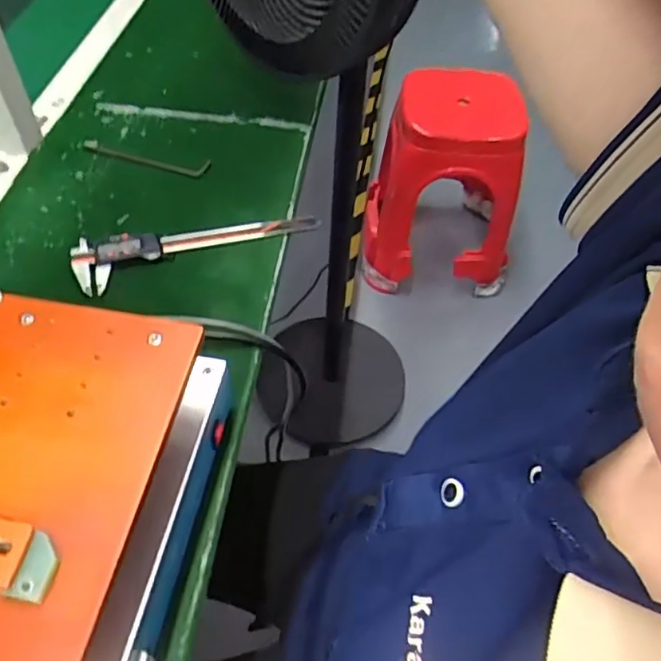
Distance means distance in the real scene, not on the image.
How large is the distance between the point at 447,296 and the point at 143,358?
3.999 ft

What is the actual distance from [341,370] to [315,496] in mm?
754

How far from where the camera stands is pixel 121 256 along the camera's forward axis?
0.553 meters

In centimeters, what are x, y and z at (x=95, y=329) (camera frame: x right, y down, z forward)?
(-14.8, -0.1, 37.2)

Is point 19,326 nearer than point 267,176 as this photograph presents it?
Yes

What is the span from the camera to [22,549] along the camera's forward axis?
282mm

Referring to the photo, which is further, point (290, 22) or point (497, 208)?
point (497, 208)

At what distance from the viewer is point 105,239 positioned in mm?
564

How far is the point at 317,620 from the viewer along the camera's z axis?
0.460 meters

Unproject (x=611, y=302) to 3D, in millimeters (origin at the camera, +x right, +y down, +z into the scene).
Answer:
(120, -12, 251)

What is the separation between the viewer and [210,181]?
0.635 meters

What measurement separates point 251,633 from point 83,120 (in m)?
0.590

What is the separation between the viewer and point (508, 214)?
4.730 feet

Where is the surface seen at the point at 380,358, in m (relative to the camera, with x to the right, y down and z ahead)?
(0.113, 0.064, 1.341)

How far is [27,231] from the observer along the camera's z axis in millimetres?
577

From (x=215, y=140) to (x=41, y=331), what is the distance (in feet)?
1.230

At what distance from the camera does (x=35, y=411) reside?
1.105 feet

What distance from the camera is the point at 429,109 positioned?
4.075 ft

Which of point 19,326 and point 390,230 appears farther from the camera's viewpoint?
point 390,230

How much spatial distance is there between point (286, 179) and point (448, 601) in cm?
50.3

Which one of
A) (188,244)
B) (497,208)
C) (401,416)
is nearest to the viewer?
(188,244)

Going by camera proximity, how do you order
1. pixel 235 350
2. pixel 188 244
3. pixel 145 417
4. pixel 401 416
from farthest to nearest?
pixel 401 416 > pixel 188 244 > pixel 235 350 > pixel 145 417

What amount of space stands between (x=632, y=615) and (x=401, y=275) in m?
1.328
